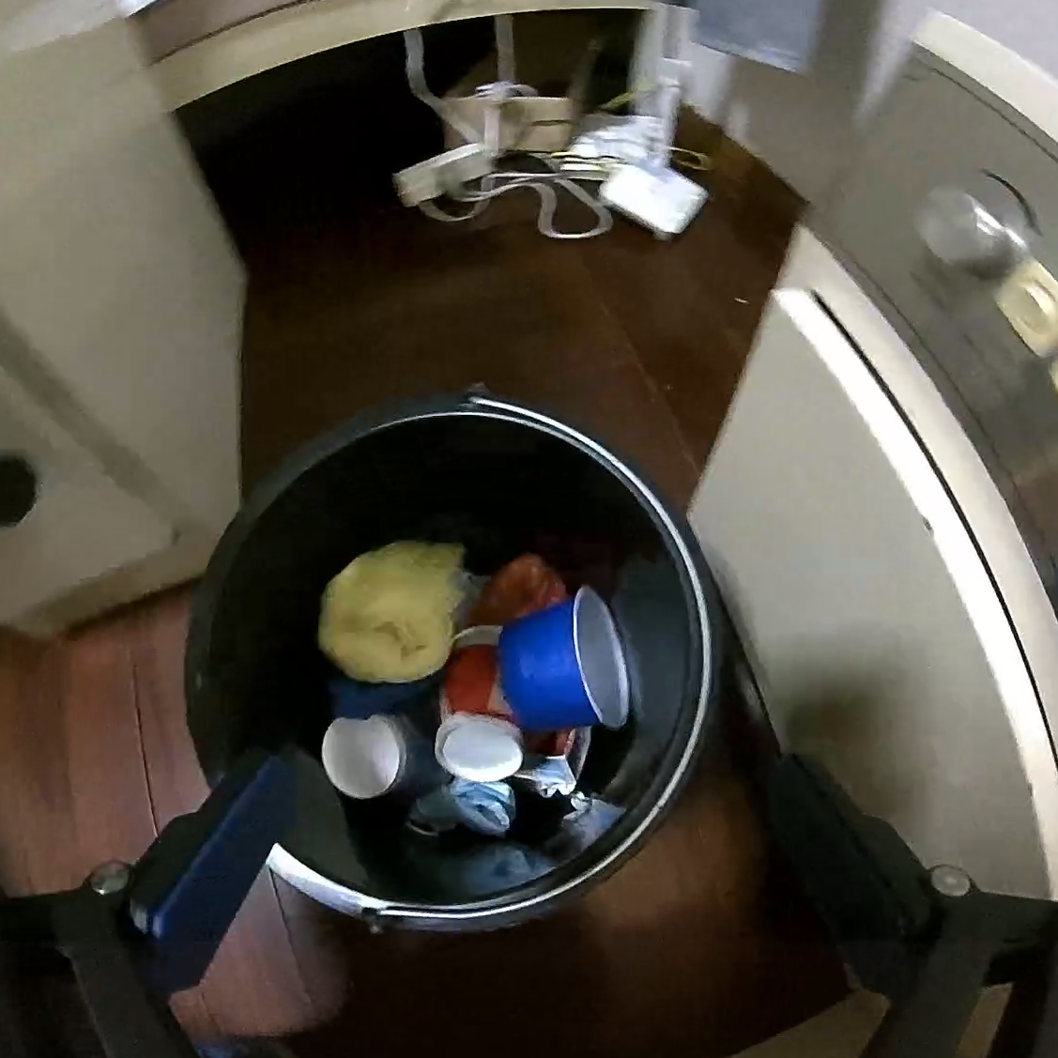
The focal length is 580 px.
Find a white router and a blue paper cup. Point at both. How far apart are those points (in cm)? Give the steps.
White router: pixel (656, 199), depth ≈ 63.8 cm
Blue paper cup: pixel (555, 666), depth ≈ 29.1 cm
Offset across the image ≈ 58.7 cm
Depth offset = 63.8 − 29.1 = 34.7 cm
Total distance = √(offset across the image² + depth offset²) = √(58.7² + 34.7²) = 68.2 cm
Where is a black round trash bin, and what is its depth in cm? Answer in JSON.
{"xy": [672, 544], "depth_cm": 24.1}
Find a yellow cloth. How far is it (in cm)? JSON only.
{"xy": [391, 621], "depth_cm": 32.9}
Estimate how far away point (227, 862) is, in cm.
8.0
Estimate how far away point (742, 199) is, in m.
0.680
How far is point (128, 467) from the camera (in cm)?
34.3
